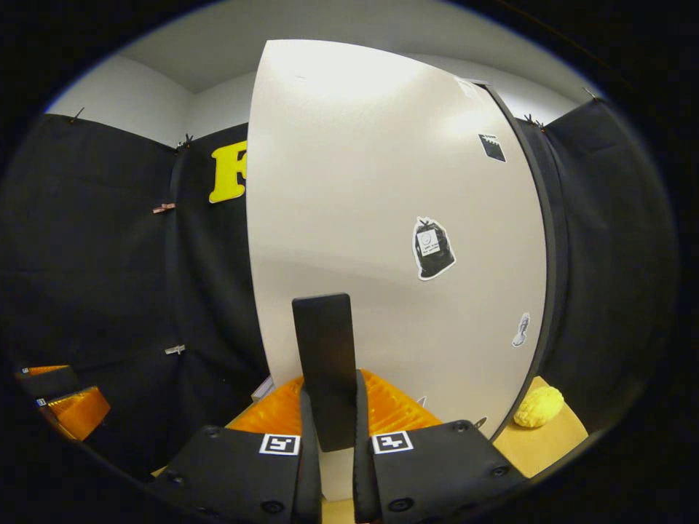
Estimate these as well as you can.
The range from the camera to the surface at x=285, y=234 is 15.6 centimeters.
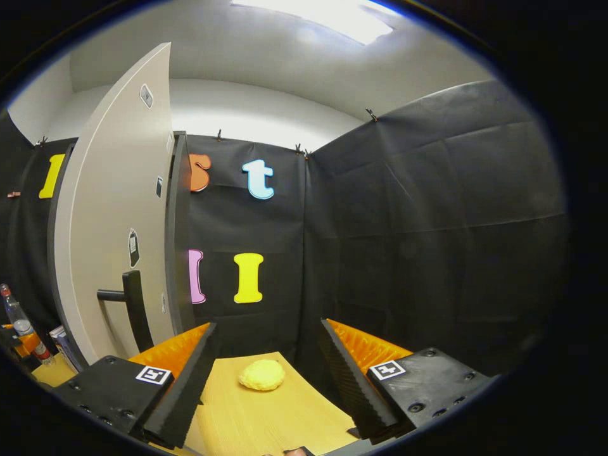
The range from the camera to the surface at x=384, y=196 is 20.3 centimeters.
